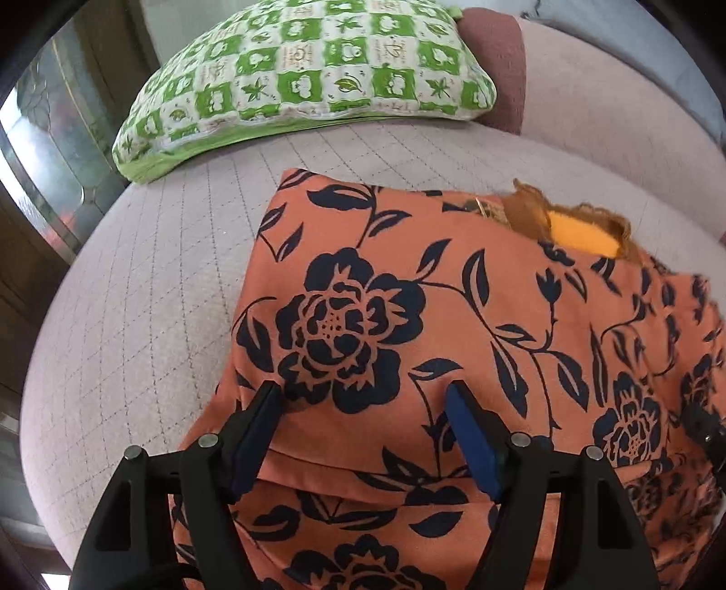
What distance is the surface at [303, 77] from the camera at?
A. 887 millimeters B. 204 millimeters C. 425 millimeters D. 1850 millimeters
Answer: B
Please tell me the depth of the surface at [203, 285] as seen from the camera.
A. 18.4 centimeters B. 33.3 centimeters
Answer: A
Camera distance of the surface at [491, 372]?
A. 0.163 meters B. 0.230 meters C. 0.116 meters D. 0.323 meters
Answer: C
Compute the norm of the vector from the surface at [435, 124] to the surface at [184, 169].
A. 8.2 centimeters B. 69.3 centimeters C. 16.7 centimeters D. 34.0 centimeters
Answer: D
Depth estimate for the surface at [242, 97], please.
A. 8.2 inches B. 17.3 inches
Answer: A
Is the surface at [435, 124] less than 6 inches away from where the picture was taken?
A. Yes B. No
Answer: B
